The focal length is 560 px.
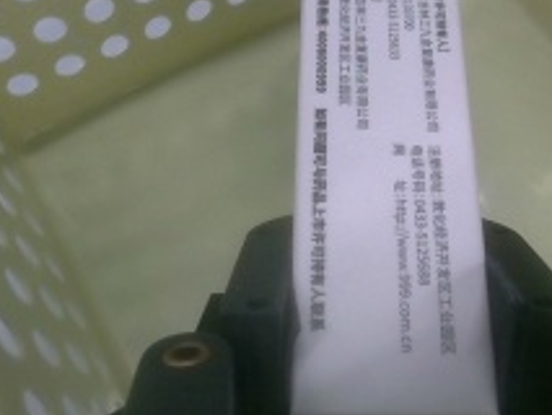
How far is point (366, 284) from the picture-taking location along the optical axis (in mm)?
72

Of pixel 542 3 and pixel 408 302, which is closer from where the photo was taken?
pixel 408 302

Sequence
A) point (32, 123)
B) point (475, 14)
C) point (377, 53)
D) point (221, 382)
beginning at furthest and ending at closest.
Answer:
1. point (475, 14)
2. point (32, 123)
3. point (377, 53)
4. point (221, 382)

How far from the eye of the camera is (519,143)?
195 mm

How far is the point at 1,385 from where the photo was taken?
92 millimetres

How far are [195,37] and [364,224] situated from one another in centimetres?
14.2

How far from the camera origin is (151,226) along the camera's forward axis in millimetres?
185

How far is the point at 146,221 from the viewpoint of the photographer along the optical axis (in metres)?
0.19

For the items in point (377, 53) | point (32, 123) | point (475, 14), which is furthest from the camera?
point (475, 14)

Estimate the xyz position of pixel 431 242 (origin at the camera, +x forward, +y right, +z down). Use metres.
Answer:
(0.074, 0.021, 0.005)

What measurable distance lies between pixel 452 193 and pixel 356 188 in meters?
0.01

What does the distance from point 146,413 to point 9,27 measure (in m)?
0.14

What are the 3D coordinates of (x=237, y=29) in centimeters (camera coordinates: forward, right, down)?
(20.6, -1.3, -6.3)

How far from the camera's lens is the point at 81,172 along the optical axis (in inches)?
7.55

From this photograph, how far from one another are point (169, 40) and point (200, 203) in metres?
0.06

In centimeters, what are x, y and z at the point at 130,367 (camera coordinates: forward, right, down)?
(16.8, -4.2, 4.7)

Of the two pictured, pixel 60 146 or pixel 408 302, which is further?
pixel 60 146

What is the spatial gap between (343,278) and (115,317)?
118mm

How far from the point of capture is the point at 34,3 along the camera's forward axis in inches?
6.31

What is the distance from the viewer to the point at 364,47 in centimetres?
8.7

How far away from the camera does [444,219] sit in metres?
0.07

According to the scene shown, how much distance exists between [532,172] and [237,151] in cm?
10.3

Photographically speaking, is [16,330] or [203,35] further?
[203,35]
